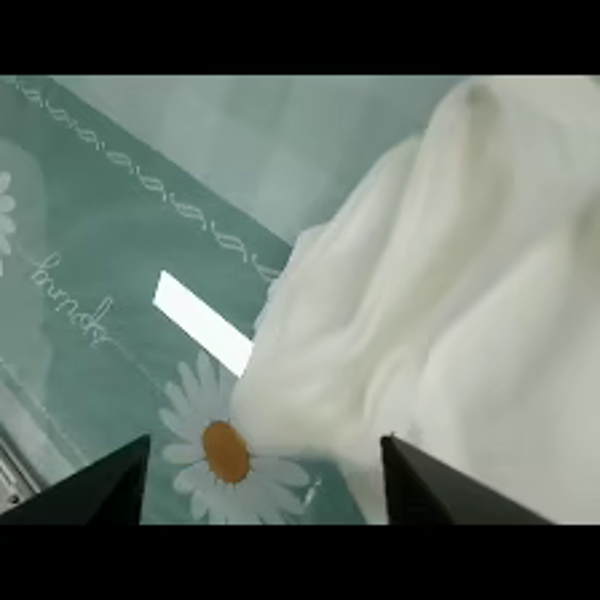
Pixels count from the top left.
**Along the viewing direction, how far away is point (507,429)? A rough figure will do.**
Somewhere near 0.23 m.

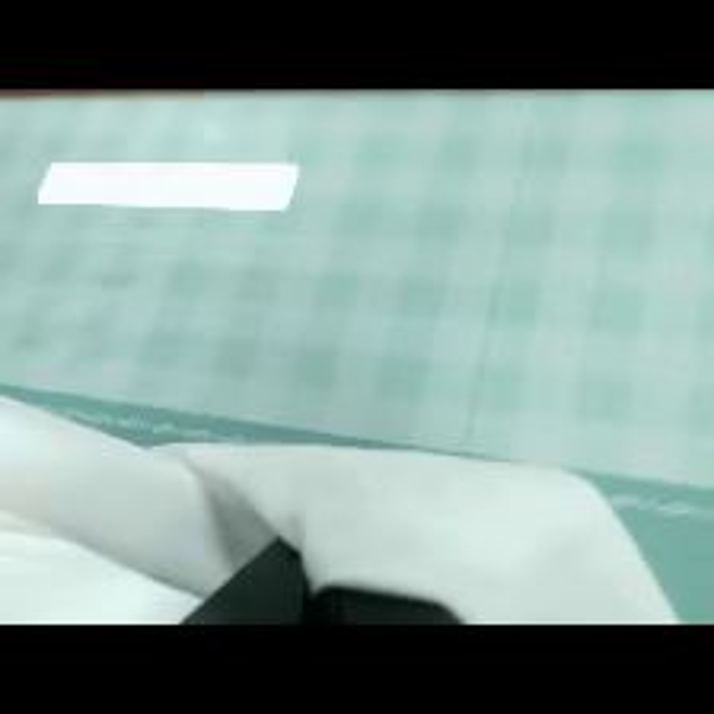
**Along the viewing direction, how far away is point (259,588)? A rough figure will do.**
Somewhere near 0.15 m.

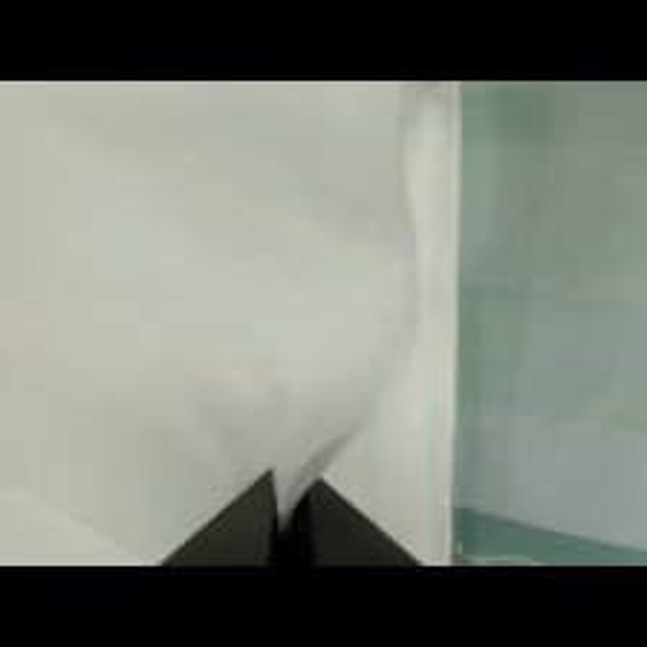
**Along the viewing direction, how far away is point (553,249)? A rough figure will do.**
Somewhere near 0.18 m.

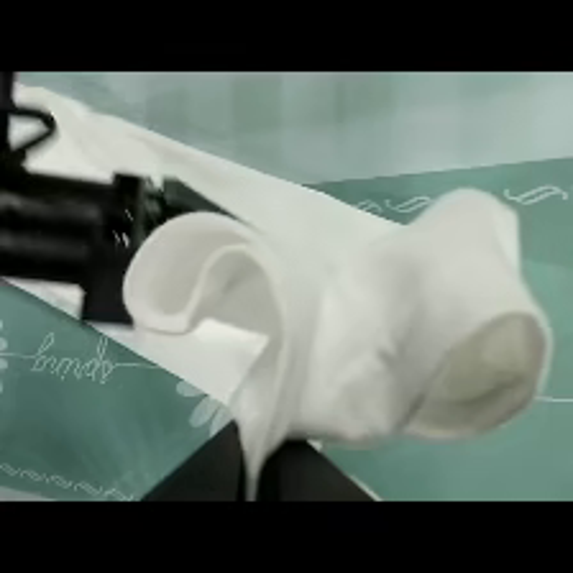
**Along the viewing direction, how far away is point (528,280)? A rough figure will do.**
Somewhere near 0.34 m.

